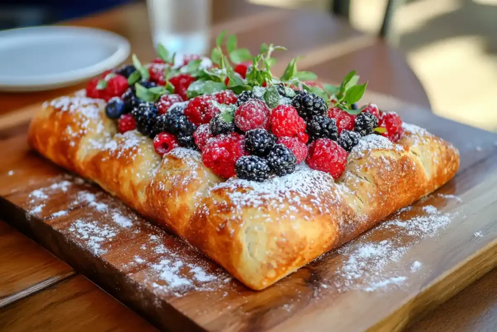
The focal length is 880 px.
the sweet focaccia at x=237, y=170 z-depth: 18.9 in
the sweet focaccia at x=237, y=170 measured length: 9.3 in
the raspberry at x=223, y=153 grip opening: 0.8 in
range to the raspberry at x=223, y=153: 19.0 in
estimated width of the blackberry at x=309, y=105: 0.8 in
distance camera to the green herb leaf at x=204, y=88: 21.2 in
